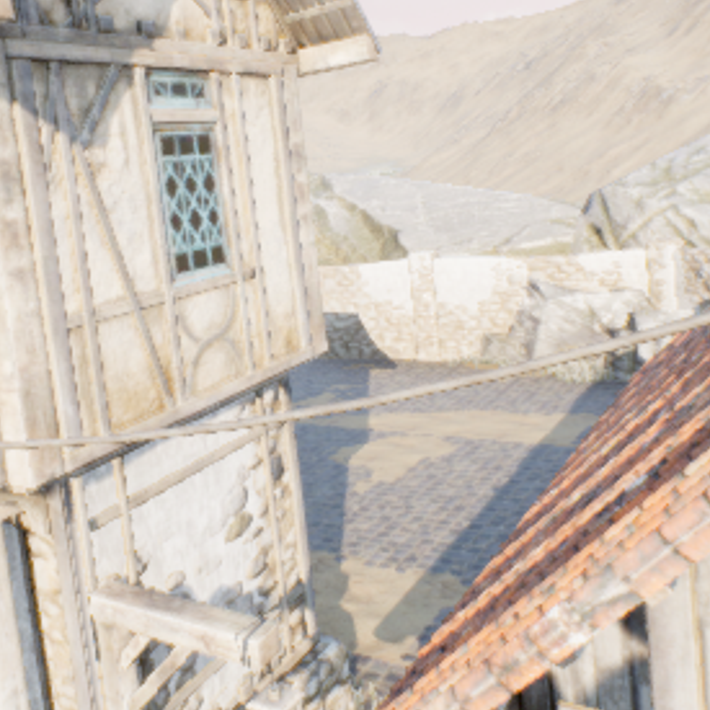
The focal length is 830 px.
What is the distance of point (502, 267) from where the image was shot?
23.7 metres

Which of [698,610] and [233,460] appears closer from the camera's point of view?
[698,610]

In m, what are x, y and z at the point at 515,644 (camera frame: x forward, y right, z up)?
(3.36, 0.57, -1.06)

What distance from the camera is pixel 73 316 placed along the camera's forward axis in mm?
5655

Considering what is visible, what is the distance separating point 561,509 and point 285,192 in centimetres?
407

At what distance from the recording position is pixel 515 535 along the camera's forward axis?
6393mm

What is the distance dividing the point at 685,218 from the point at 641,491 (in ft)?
66.9

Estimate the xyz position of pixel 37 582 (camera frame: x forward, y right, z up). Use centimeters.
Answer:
(645, -252, -178)

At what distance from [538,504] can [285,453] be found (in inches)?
107

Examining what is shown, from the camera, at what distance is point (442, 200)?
30.4 m

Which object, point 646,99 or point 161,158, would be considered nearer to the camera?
point 161,158

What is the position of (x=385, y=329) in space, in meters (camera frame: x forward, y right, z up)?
(25.86, 0.82, 0.90)

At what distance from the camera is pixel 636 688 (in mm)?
4092

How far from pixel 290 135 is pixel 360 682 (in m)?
6.30

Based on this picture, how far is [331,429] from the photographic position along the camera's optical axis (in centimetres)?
1953

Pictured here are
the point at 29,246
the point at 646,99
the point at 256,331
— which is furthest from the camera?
the point at 646,99

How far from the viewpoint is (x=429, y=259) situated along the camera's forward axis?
24533 mm

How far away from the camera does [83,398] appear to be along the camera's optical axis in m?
5.81

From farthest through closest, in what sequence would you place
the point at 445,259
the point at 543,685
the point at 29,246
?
1. the point at 445,259
2. the point at 29,246
3. the point at 543,685

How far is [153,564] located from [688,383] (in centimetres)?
423

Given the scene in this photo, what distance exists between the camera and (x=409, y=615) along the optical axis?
1151 centimetres

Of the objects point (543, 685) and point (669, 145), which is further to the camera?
point (669, 145)

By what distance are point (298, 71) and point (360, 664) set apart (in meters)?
6.99
